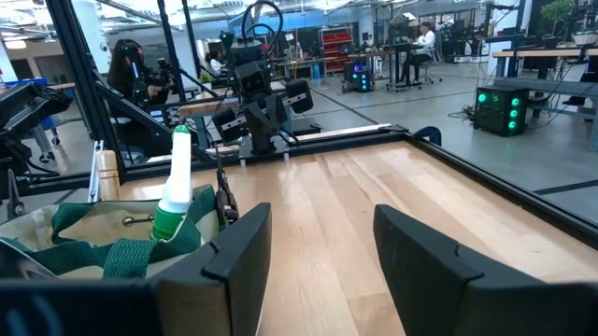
Point <353, 93> appears at a camera distance of 548.6 cm.
Point <360, 255> is at a depth of 37.6 cm.
The camera is separated from point <524, 231> by 38.0 cm.
Out of point <420, 47> and point <542, 179>, closest to the camera is point <542, 179>.
As for point <410, 229> and point <162, 247>, the farther away is point <162, 247>.
